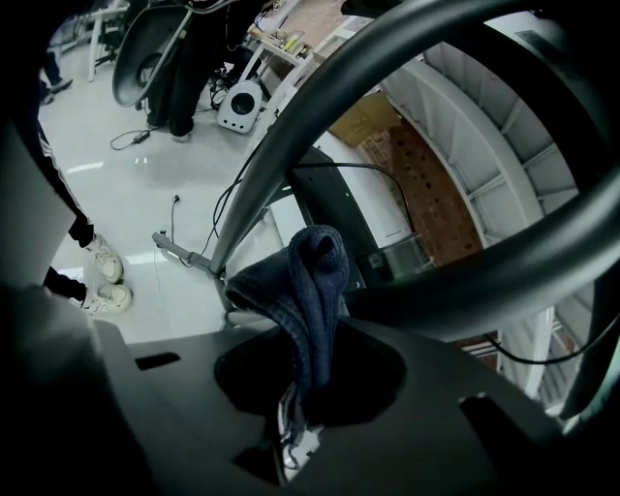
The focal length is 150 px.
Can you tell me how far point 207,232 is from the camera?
2.060ft

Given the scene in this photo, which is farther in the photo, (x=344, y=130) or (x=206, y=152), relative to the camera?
(x=206, y=152)

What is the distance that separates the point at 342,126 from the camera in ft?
1.548

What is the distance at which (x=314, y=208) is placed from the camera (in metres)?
0.206

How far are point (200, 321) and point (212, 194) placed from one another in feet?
2.150

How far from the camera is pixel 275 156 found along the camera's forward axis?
0.437 feet

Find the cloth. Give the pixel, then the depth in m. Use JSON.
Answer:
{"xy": [311, 282], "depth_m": 0.080}

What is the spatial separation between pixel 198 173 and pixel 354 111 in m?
0.878

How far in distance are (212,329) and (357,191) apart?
75.1 cm

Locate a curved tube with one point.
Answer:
[319,106]

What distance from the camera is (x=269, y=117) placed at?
144.0cm

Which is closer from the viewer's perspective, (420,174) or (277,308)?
(277,308)

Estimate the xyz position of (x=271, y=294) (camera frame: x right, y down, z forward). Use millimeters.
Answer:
(-25, 29, 80)

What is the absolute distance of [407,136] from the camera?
29.39 inches

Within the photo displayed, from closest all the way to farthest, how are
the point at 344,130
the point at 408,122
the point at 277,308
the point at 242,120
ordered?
the point at 277,308, the point at 344,130, the point at 408,122, the point at 242,120

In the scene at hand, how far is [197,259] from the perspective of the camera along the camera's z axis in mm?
454

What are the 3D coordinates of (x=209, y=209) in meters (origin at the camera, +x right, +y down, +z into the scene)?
(-0.556, -0.187, 0.673)

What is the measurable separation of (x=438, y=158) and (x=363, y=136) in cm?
55.1

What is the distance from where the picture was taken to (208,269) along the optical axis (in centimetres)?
46.9
